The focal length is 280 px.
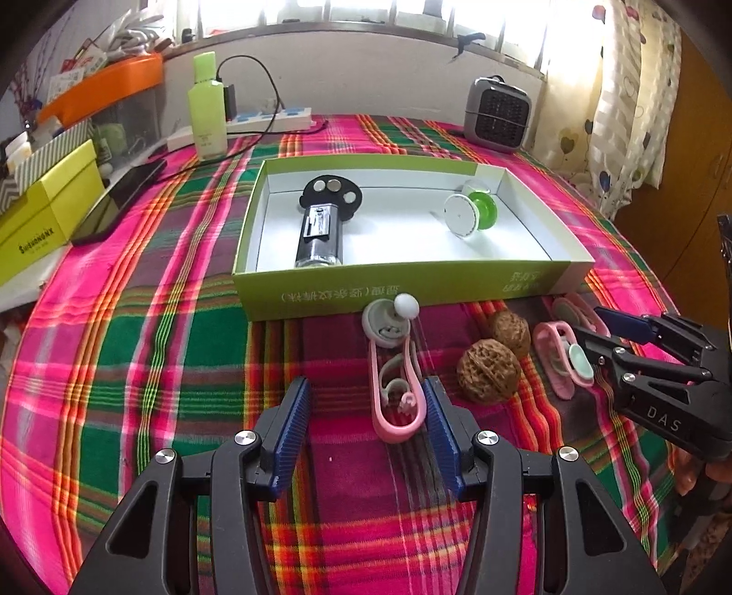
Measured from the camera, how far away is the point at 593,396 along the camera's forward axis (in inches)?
4.99

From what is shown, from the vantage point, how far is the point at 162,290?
0.157m

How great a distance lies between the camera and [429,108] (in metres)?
0.554

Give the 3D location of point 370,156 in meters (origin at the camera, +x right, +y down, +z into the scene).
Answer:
(0.004, -0.125, 0.229)

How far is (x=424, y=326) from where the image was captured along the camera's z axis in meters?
0.154

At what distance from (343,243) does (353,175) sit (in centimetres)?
8.8

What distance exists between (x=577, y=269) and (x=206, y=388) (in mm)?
245

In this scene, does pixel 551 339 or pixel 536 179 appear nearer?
pixel 551 339

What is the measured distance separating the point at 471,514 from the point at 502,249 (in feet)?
0.628

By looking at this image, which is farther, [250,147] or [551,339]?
[250,147]

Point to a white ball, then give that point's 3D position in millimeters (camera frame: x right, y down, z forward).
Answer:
[407,306], at (18, 4, 124)

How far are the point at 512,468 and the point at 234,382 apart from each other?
0.123 m

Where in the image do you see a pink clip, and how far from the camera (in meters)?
[394, 429], 0.106 meters

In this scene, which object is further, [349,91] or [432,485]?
[349,91]

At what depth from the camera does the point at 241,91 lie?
45.2 centimetres

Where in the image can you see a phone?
[121,201]

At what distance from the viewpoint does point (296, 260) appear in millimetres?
151

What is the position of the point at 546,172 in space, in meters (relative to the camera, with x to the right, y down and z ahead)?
(0.330, -0.235, 0.406)

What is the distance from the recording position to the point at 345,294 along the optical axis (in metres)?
0.140

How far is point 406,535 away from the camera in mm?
84
